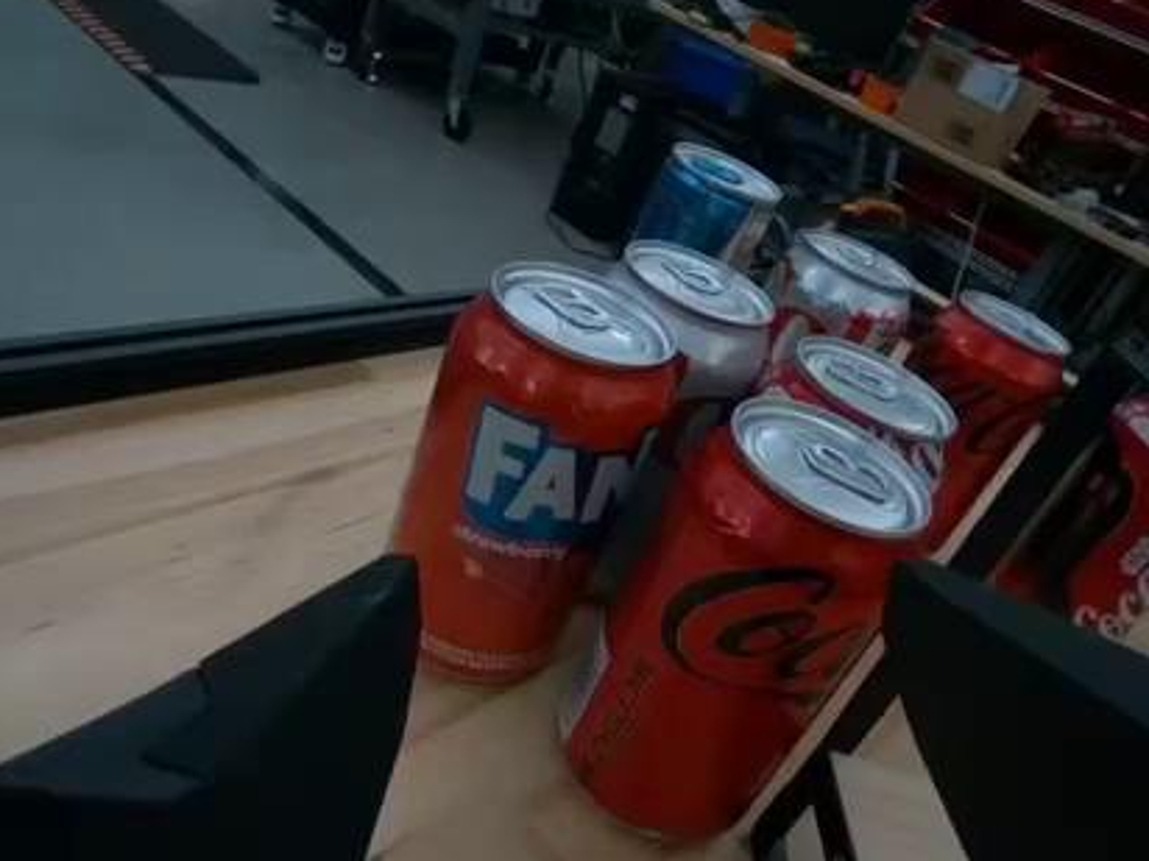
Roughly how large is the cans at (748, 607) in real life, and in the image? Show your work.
Physical span ≈ 12.9 cm
Edge pixels: (635, 825), (845, 422)
Span in the image = √((845 - 635)² + (825 - 422)²) = 454 px
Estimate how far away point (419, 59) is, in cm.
376.1
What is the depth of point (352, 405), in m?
0.392
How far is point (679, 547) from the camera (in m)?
0.230
